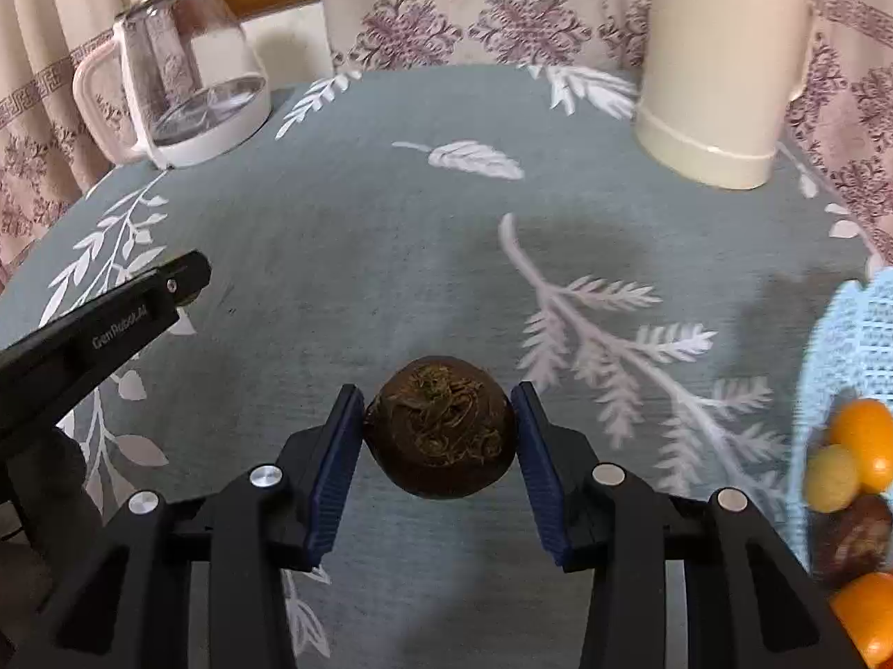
Question: Tell me the width of the brown bulb in the real world.
Answer: ~39 millimeters

Question: What is the depth value of the brown bulb?
Answer: ~101 millimeters

